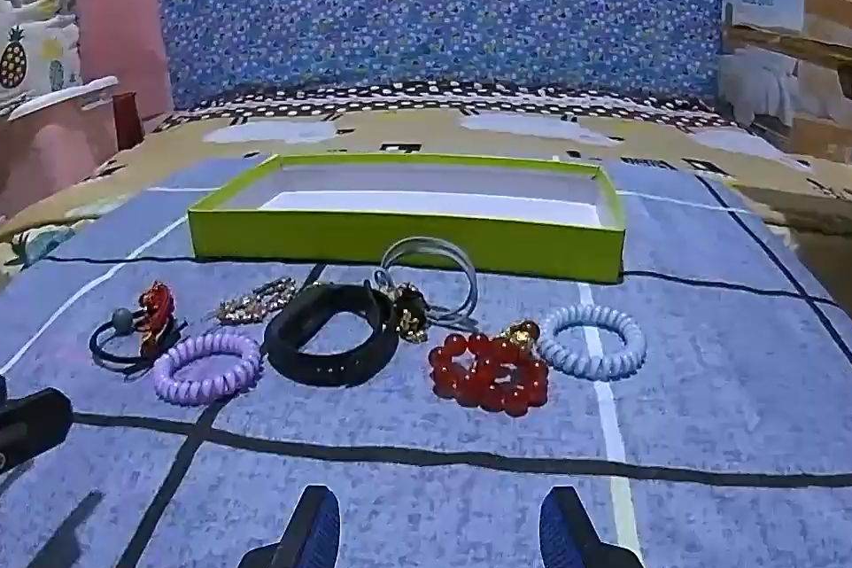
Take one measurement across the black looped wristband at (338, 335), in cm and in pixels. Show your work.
Real span ≈ 5.9 cm
Edge pixels: (264, 335), (398, 335)
Span in the image = 398 - 264 = 134 px
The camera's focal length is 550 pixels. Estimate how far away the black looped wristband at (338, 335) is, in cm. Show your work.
Depth = focal length · real span / span in the image = 550 · 5.9 / 134 = 24.2 cm
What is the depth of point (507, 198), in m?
0.421
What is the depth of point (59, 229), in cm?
64.0
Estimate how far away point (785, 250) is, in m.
0.361
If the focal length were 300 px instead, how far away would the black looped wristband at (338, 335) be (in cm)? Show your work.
Depth = focal length · real span / span in the image = 300 · 5.9 / 134 = 13.2 cm
